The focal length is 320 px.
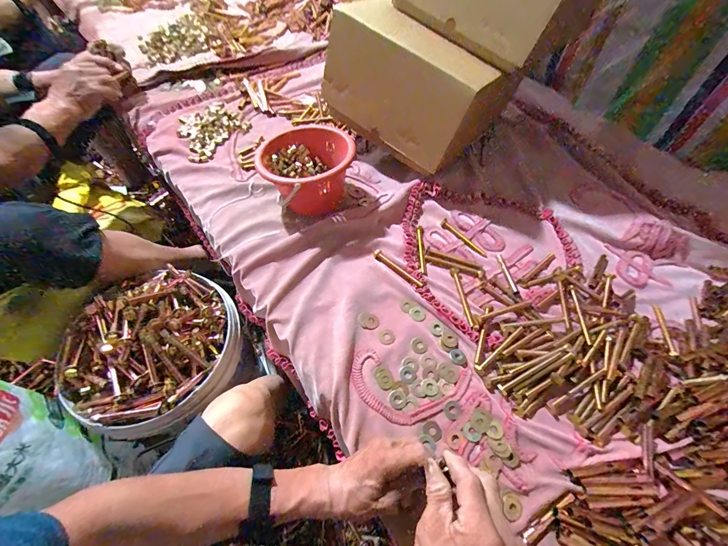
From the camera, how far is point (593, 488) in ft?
1.335

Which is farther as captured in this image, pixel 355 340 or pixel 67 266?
pixel 67 266

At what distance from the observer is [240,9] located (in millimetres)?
1120

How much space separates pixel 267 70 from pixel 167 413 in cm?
88.7

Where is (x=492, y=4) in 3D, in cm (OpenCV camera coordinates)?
(21.9, -45.9, 54.9)

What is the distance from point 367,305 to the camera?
52.9 centimetres

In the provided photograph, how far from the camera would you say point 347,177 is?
0.692 meters

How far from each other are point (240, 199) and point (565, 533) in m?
0.721

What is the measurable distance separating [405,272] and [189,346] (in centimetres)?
41.2

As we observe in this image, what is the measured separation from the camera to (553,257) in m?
0.609

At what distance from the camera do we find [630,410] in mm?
458

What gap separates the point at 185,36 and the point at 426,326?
1051mm

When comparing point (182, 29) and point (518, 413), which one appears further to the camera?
point (182, 29)

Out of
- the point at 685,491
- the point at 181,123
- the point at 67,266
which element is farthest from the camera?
the point at 181,123

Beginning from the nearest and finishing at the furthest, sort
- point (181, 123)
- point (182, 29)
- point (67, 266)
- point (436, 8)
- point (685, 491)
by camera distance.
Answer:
point (685, 491) → point (436, 8) → point (67, 266) → point (181, 123) → point (182, 29)

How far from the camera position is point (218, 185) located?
0.660 m

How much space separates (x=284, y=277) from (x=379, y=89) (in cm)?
41.2

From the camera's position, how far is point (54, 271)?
25.84 inches

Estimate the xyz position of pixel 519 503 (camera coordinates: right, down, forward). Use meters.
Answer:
(0.193, 0.287, 0.400)

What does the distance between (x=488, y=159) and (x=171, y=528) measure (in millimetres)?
754

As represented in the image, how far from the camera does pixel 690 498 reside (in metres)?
0.400

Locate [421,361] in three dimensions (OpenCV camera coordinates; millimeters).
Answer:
(88, 136, 493)
